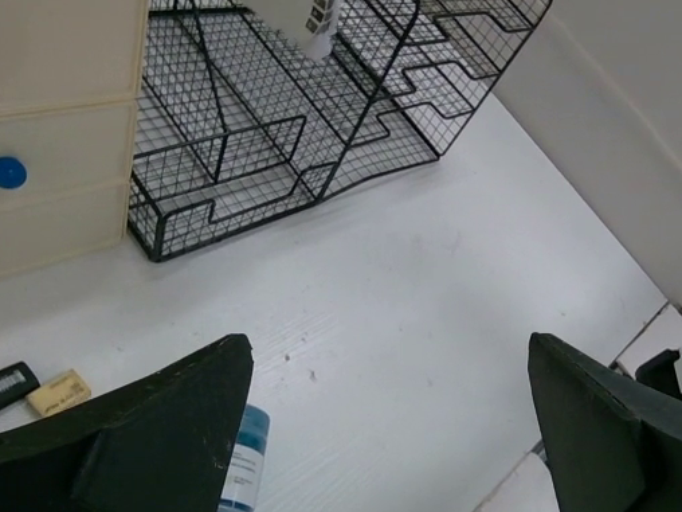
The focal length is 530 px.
**Question:** Would the blue knob be right of centre in a horizontally flipped copy of this image?
**Answer:** yes

**Question:** If the blue knob were pushed directly away from the centre of the photo, which way would it move in the image, left or right?
**Answer:** left

**Question:** Viewed in portrait after an anticlockwise quarter-turn, does the tan eraser lie toward the bottom or top?
**Answer:** bottom

**Question:** If the robot collected items in top-down order as shown in the photo, which of the blue knob or the tan eraser would be collected earlier?
**Answer:** the blue knob

**Question:** Would a gripper entering from the right border of the photo reach the tan eraser sooner than one entering from the left border?
**Answer:** no

